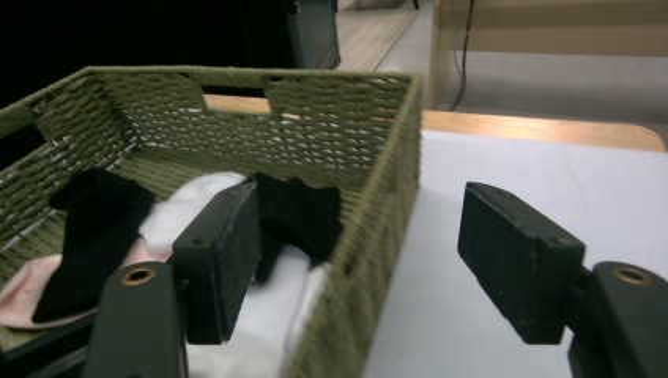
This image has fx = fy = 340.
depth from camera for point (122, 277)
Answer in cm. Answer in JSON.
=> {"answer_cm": 7}
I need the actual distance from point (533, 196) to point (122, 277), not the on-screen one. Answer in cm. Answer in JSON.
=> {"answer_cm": 33}
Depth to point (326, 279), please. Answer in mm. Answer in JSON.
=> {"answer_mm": 148}
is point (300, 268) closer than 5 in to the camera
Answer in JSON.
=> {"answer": false}
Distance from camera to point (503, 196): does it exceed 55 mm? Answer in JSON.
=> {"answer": true}
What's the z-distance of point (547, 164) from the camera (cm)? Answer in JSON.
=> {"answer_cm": 34}
